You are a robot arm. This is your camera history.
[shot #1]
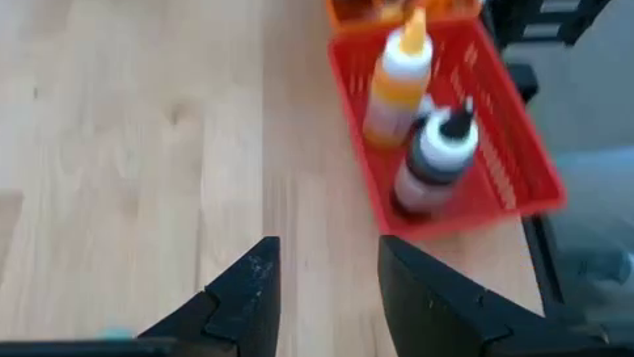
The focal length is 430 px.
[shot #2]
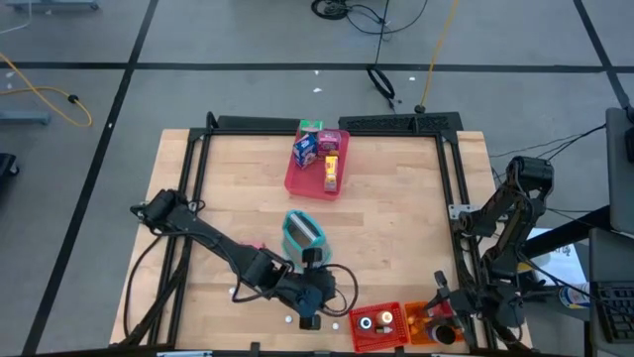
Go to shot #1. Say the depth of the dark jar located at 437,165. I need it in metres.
0.236
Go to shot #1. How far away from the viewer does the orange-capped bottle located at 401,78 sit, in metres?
0.255
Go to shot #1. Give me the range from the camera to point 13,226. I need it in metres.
0.302
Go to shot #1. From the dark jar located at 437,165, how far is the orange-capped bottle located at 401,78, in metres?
0.058
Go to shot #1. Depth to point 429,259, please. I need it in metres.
0.091
